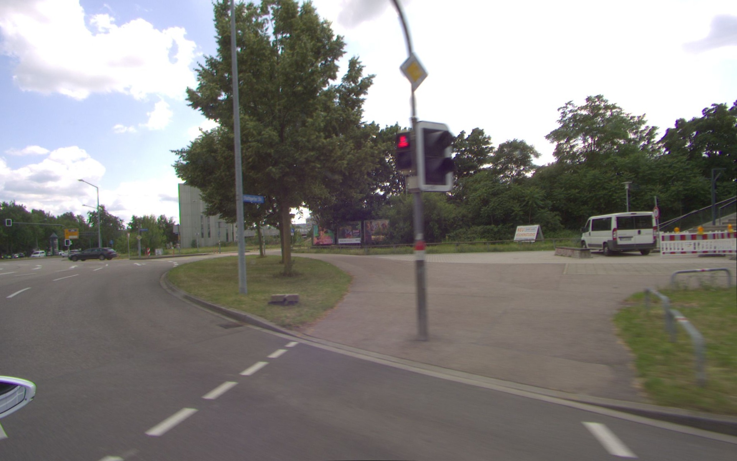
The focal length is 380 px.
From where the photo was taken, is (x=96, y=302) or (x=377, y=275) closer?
(x=96, y=302)

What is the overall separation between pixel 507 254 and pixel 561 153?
27388 mm

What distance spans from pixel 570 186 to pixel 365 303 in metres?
40.8

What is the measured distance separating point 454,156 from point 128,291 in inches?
468

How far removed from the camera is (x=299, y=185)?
15.8m

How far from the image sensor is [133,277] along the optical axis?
1744 centimetres

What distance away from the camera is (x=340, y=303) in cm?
919

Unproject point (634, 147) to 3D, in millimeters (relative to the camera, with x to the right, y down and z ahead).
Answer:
(27702, -9062, 39355)

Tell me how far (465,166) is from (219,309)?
45.4 metres

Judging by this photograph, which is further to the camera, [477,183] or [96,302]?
[477,183]

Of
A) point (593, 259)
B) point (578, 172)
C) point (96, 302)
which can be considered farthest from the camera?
point (578, 172)

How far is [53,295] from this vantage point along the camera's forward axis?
11.9 m

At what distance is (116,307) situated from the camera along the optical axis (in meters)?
9.46

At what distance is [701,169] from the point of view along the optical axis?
34532 millimetres

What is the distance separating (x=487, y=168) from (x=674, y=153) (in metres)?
21.9

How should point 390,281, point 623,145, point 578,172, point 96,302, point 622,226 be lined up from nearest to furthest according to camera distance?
point 96,302 → point 390,281 → point 622,226 → point 623,145 → point 578,172

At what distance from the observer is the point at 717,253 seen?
16.4m

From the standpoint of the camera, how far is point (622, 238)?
19.1 metres

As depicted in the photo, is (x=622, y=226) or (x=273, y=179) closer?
(x=273, y=179)

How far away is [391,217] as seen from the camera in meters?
41.1

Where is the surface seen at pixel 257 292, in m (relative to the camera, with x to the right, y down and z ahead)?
(-3.32, 1.56, 11.20)

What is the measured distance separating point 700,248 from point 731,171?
2579 cm

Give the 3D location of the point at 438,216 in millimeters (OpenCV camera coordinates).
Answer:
(7662, -2290, 41536)
